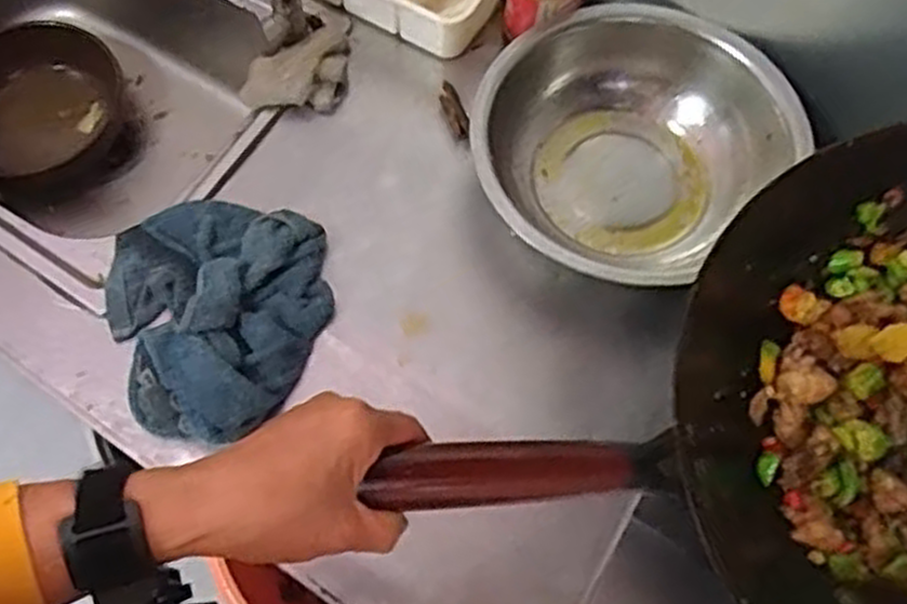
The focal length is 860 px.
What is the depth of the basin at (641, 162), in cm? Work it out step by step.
Opposite edges: (468, 143), (815, 143)
Real size ≈ 29.6 cm
Size in the image = 815 - 468 = 347 px
Depth = focal length × real size / size in the image = 860 × 29.6 / 347 = 73.4 cm
